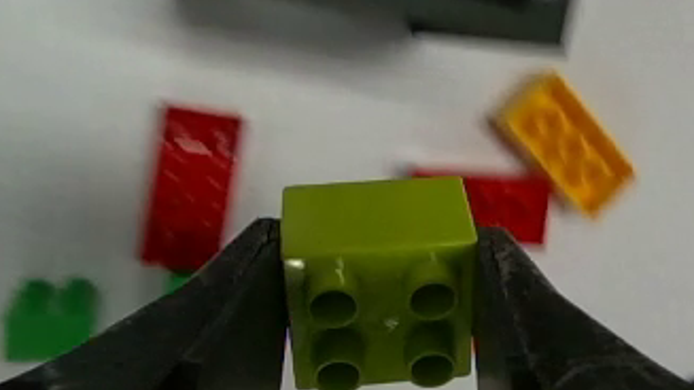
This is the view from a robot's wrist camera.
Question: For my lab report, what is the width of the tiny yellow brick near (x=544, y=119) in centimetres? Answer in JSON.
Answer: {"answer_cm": 3.2}

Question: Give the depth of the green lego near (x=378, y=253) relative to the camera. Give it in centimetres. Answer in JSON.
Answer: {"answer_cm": 13.0}

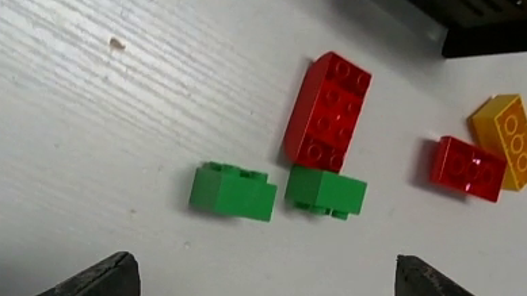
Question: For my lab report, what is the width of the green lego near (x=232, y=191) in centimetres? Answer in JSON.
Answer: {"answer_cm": 2.3}

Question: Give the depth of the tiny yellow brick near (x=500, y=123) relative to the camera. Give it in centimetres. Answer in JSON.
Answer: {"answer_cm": 37.1}

